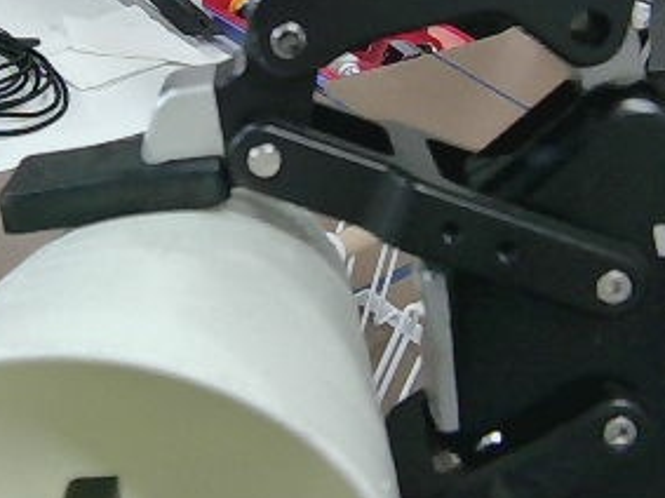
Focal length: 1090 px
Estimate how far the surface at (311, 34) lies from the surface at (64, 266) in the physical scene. 5.0 cm
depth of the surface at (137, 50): 118.6 cm
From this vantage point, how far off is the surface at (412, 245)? 17.1 cm
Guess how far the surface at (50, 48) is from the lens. 112.8 cm
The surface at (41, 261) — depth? 16.3 cm
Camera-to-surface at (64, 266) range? 15.4 cm
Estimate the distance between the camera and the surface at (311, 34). 16.1 cm
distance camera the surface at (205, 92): 16.8 cm
